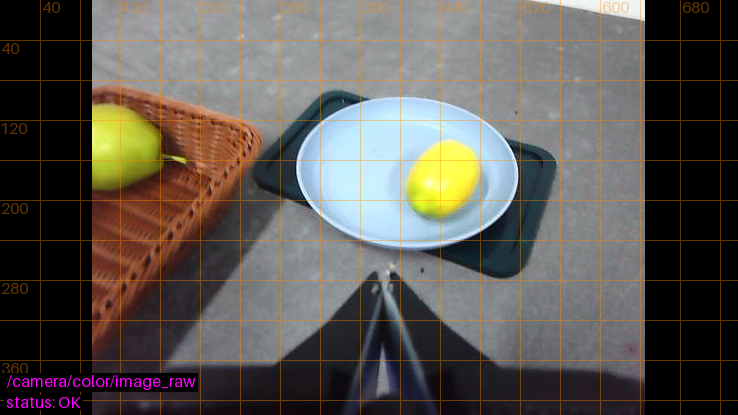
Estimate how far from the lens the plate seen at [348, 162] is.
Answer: Approximately 42.6 cm.
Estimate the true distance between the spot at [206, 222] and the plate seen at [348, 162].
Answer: About 14.2 cm, straight-line.
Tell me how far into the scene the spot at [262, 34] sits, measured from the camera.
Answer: I'd estimate 61.7 cm.
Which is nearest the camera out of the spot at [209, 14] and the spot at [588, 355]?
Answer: It's the spot at [588, 355].
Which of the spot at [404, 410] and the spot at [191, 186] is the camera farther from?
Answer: Looks like the spot at [191, 186].
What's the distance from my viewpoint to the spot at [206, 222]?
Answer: Looks like 35.3 cm.
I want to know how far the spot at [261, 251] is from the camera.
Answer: Somewhere near 37.3 cm.
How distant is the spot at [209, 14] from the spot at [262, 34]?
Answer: Just about 10.8 cm.
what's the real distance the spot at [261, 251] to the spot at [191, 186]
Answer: About 10.1 cm, straight-line.
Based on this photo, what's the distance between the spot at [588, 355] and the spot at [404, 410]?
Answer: Roughly 27.7 cm in a straight line.
